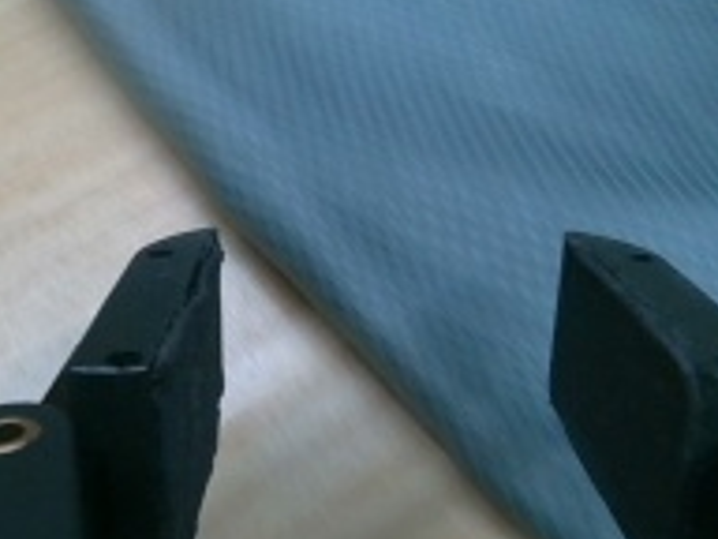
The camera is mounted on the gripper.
camera-nearest of the surface at (547, 312) and the surface at (689, 510): surface at (689, 510)
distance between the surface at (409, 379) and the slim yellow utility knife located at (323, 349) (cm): no slim yellow utility knife in view
the surface at (547, 218)/the cloth located at (562, 84) closer to camera: surface at (547, 218)
estimated depth of the surface at (69, 162) (cm): 13.9
